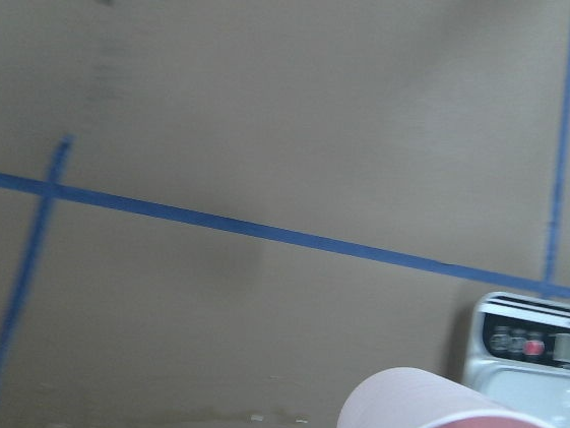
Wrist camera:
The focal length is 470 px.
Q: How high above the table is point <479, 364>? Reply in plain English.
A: It's 3.1 cm up.
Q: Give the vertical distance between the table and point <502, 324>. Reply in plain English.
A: Its height is 2.7 cm.
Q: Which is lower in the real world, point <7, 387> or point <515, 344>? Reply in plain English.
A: Point <7, 387> is lower.
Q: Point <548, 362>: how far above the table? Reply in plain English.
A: Its height is 3.0 cm.
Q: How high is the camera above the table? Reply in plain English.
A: It's 35.3 cm up.
